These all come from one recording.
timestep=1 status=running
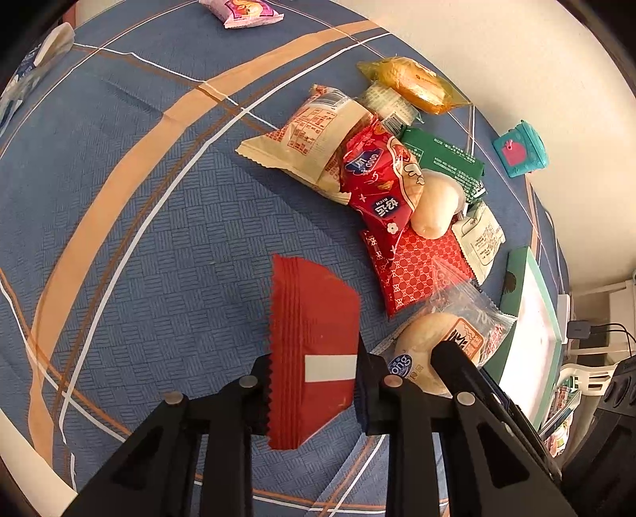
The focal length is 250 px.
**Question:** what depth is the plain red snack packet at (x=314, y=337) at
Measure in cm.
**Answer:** 7.2 centimetres

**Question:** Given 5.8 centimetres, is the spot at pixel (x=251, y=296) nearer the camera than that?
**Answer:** No

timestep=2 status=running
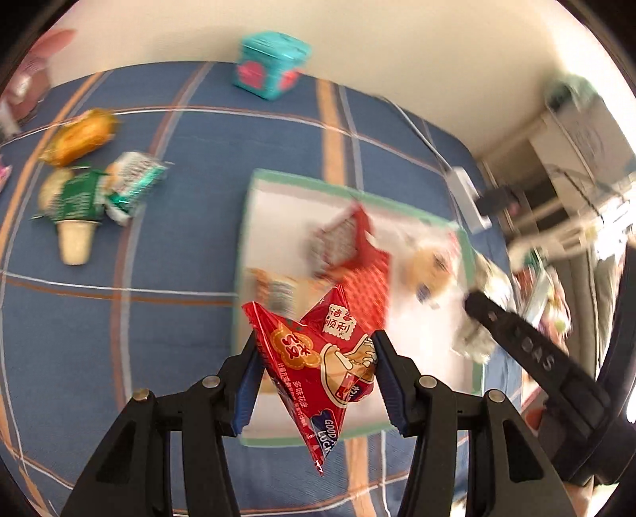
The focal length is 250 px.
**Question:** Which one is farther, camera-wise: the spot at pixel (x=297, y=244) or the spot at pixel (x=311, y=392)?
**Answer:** The spot at pixel (x=297, y=244)

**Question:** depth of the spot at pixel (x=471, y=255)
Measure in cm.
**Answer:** 29.1 centimetres

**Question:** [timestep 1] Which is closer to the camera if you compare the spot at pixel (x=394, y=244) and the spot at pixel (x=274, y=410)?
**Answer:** The spot at pixel (x=274, y=410)

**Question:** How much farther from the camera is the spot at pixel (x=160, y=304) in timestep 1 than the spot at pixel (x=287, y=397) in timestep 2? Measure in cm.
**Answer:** 2.1 centimetres

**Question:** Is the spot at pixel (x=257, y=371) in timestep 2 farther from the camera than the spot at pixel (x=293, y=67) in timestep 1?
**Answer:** No

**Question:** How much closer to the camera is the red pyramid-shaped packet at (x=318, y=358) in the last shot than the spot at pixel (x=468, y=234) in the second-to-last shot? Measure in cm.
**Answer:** 10.1 centimetres

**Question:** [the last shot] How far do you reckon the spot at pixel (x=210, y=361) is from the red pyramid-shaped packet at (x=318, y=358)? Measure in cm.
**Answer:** 12.7 centimetres

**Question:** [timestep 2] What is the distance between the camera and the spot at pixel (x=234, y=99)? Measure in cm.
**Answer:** 25.1 centimetres

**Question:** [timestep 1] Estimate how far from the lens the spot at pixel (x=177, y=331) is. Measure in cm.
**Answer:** 10.8 centimetres

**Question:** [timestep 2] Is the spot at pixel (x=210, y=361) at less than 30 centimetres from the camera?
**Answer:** Yes

